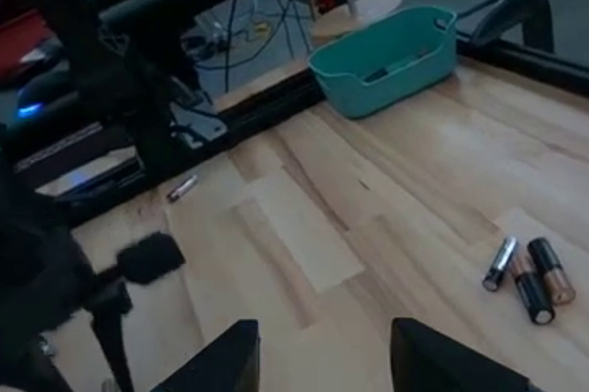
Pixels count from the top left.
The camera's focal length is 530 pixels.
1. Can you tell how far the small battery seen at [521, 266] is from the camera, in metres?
0.335 metres
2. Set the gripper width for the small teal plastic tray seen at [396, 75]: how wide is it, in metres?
0.150 metres
